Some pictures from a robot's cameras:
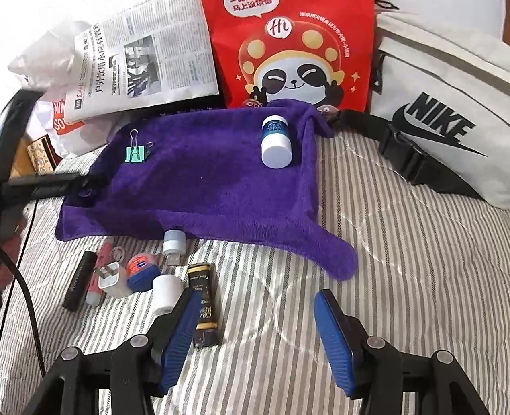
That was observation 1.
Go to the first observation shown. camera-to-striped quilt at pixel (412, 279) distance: 189 mm
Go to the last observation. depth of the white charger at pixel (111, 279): 205 mm
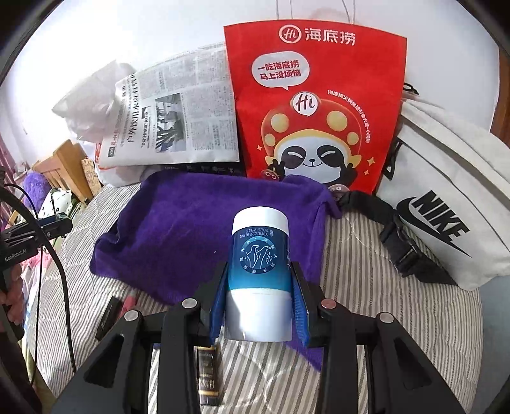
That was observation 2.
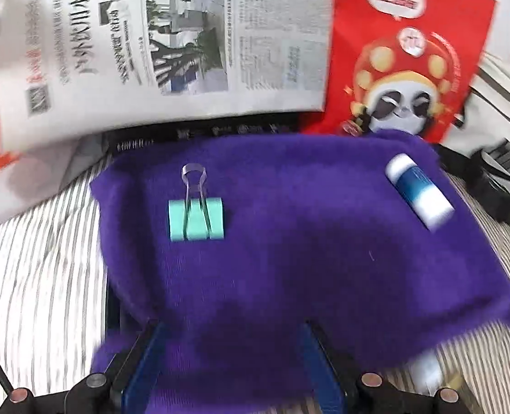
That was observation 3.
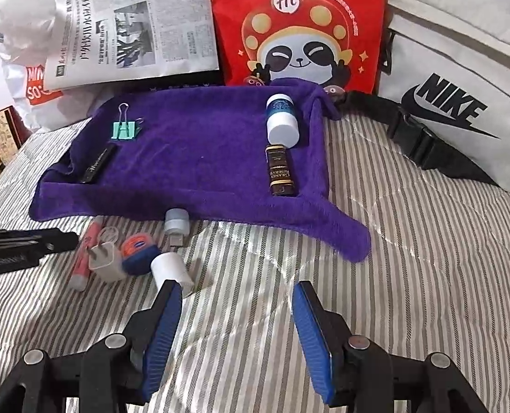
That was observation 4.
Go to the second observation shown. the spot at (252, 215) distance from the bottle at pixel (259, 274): 37 mm
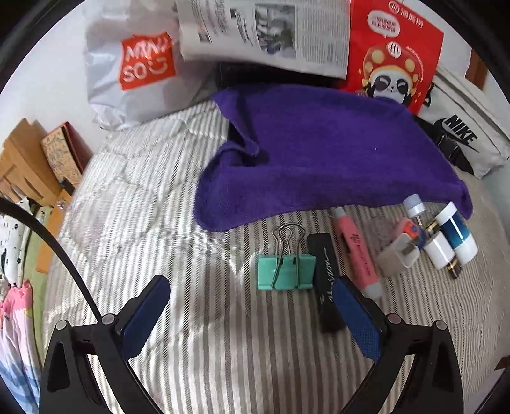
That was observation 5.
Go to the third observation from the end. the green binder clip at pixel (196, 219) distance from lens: 211 mm
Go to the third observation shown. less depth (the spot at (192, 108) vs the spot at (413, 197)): the spot at (192, 108)
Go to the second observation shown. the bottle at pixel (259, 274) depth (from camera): 92 mm
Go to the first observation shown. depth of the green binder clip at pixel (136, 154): 358 mm
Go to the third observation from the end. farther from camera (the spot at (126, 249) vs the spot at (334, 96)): the spot at (334, 96)
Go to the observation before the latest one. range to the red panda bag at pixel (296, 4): 295 mm
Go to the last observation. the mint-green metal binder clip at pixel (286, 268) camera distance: 137 mm
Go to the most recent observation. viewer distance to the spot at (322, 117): 253 mm
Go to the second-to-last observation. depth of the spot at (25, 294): 228 mm
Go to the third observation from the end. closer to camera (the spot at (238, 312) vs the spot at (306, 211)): the spot at (238, 312)
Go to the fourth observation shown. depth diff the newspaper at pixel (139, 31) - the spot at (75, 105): -78 mm
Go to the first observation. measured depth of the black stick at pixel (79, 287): 227 mm
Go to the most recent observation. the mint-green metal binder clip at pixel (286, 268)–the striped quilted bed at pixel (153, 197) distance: 153 mm
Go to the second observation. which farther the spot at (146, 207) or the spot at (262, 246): the spot at (146, 207)
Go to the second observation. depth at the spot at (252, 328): 81 mm
